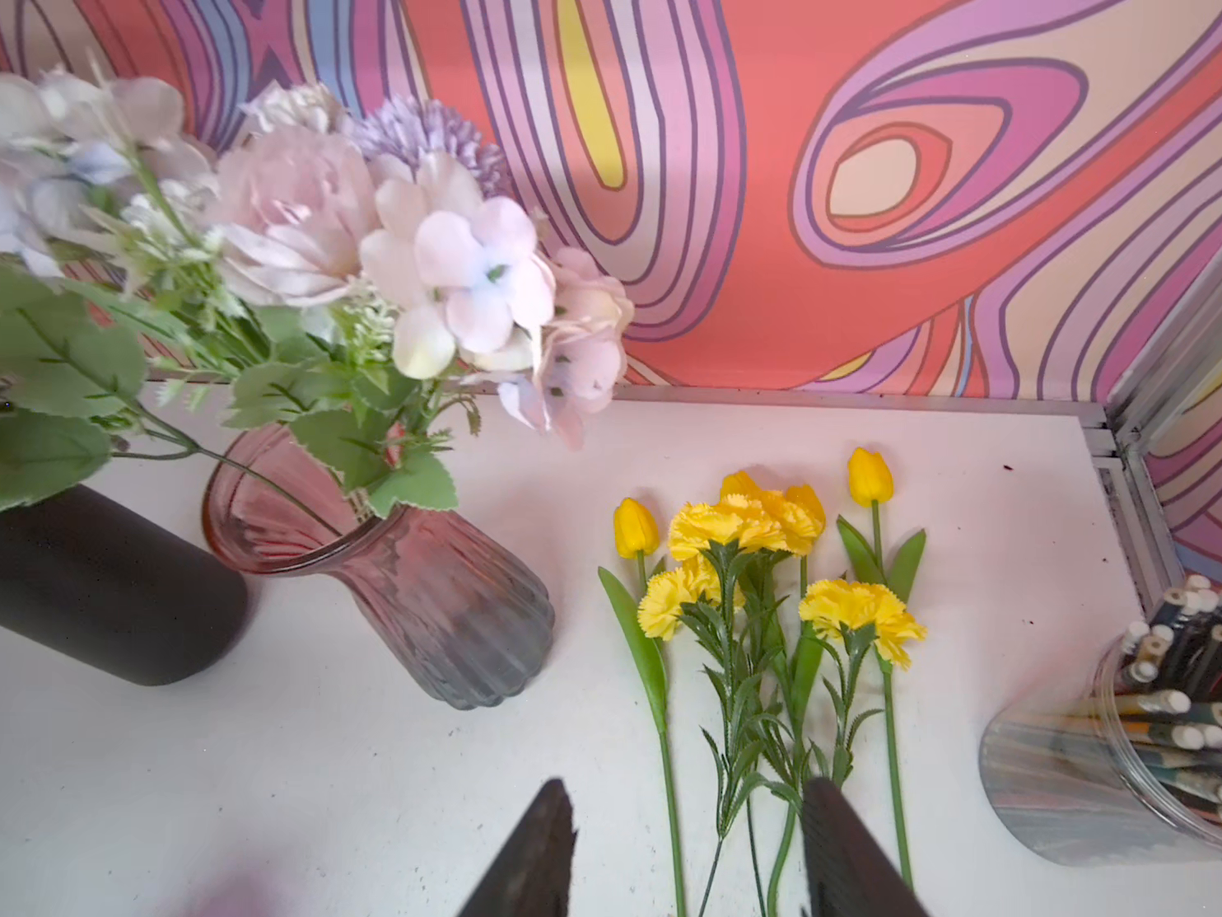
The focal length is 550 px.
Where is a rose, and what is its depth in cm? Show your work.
Pixel: (296, 200)
Endpoints: (287, 304), (298, 128)
Apparent size = √((298 − 287)² + (304 − 128)²) = 176 px
True size ≈ 5.4 cm
Distance = focal length × true size ÷ apparent size = 550 × 5.4 ÷ 176 = 16.9 cm
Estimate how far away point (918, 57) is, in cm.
34.1
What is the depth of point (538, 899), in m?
0.069
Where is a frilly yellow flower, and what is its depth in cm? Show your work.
Pixel: (839, 605)
Endpoints: (809, 587), (907, 639)
Apparent size = √((907 − 809)² + (639 − 587)²) = 111 px
True size ≈ 7.0 cm
Distance = focal length × true size ÷ apparent size = 550 × 7.0 ÷ 111 = 34.7 cm
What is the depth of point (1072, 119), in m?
0.352
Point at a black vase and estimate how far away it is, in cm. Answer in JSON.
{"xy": [71, 571], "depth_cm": 35.0}
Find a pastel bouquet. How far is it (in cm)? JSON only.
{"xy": [328, 269], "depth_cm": 17.0}
